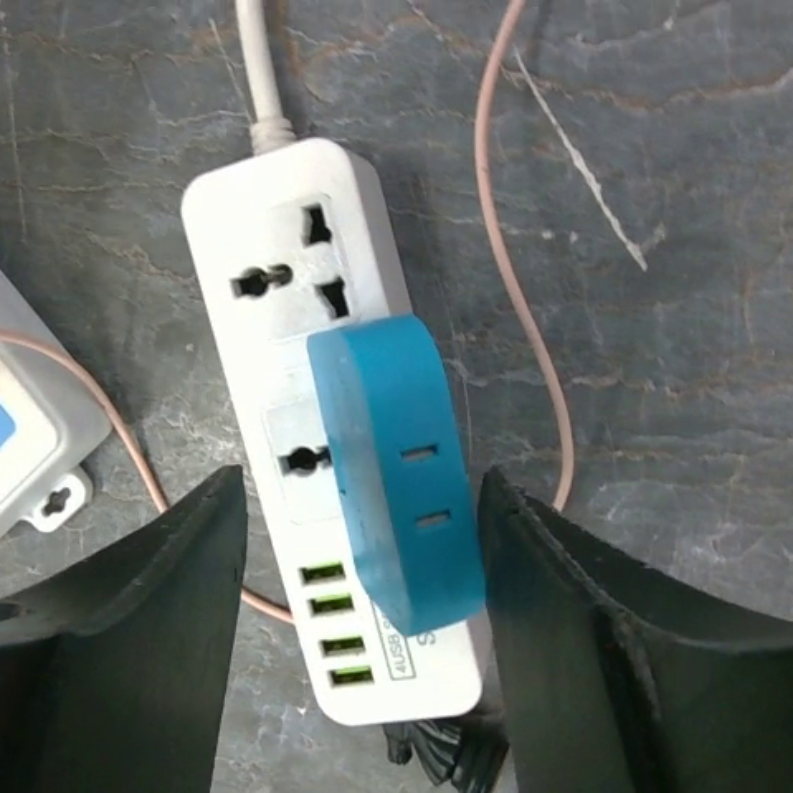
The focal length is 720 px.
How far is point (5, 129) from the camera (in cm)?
23.0
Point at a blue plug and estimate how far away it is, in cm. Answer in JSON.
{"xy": [375, 359], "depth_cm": 13.6}
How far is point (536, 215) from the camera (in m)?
0.199
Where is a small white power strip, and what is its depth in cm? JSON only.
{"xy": [288, 230], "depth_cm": 18.3}
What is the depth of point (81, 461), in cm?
23.1
